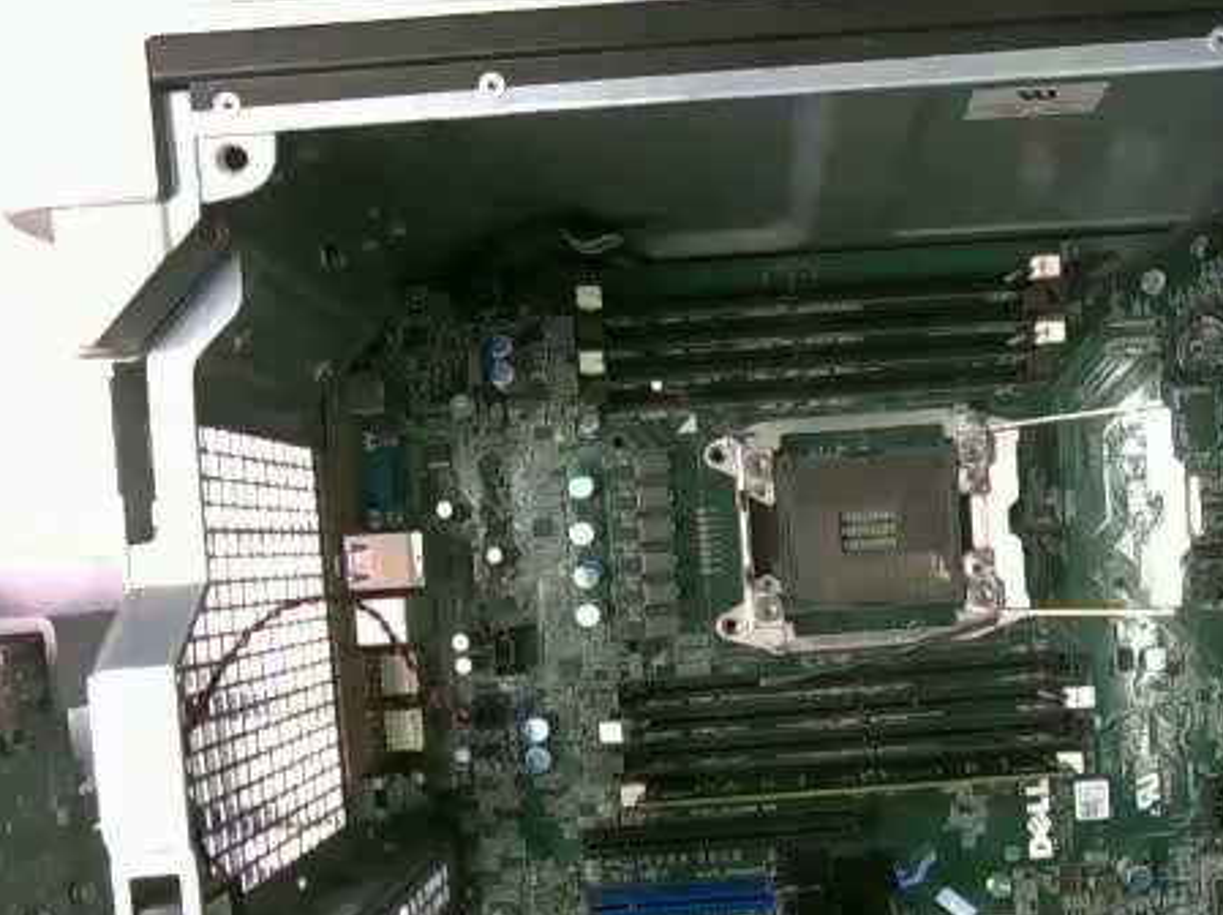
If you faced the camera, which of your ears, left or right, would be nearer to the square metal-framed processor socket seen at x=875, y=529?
left
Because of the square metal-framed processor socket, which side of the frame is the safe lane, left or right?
left
